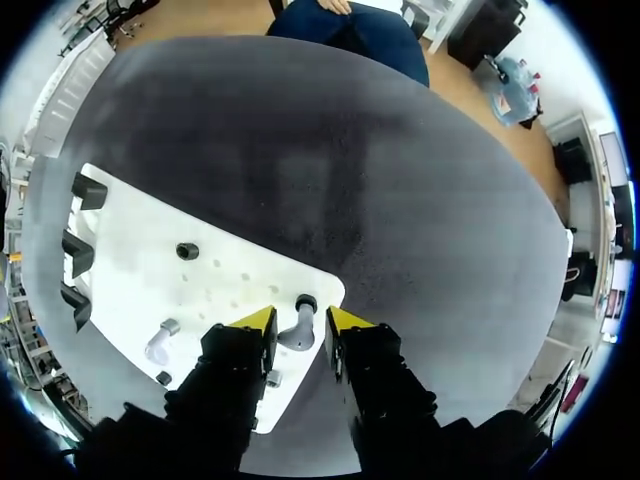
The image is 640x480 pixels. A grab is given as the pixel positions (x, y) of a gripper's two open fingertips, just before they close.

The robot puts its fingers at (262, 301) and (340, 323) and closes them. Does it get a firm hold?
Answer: Yes

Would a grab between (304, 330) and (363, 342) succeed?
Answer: No

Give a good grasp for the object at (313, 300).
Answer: [[270, 304], [333, 319]]

